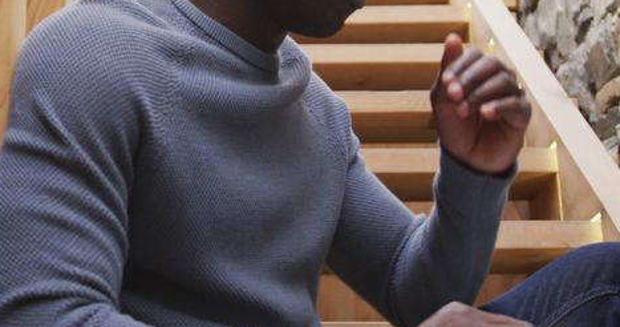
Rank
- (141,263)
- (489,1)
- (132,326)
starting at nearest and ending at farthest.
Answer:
(132,326), (141,263), (489,1)

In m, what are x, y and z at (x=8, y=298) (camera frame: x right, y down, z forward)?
(-0.24, 0.11, 0.93)

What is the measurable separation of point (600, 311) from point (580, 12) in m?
2.25

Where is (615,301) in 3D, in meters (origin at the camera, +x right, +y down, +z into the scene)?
(0.31, 0.14, 1.21)

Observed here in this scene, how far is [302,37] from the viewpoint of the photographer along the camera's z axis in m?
3.56

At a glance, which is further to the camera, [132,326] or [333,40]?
[333,40]

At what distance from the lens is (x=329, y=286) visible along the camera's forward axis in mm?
2449

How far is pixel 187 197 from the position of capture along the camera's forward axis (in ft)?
3.61

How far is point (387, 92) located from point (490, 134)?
5.64 ft

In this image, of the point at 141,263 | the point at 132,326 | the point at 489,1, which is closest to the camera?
the point at 132,326

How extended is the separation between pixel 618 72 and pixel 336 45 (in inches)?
31.7

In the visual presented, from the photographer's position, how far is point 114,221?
99 centimetres

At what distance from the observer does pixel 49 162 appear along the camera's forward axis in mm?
992

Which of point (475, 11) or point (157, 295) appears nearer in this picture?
point (157, 295)

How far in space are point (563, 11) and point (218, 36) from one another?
2544mm

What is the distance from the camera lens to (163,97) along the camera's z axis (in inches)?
43.4

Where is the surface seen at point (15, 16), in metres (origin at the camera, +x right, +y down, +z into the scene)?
(-0.31, -0.15, 1.21)

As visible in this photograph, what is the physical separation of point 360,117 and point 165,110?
184 cm

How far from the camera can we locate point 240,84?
1.21 m

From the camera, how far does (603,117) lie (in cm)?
311

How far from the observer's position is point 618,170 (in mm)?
2386

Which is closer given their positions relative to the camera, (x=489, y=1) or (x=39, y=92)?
(x=39, y=92)

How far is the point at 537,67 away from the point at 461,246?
5.41 ft
